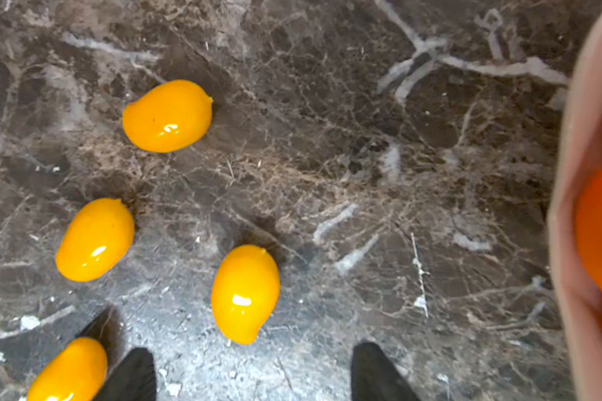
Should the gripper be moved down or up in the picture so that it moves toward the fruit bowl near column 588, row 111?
Up
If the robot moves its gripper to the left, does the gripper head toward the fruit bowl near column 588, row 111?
Nope
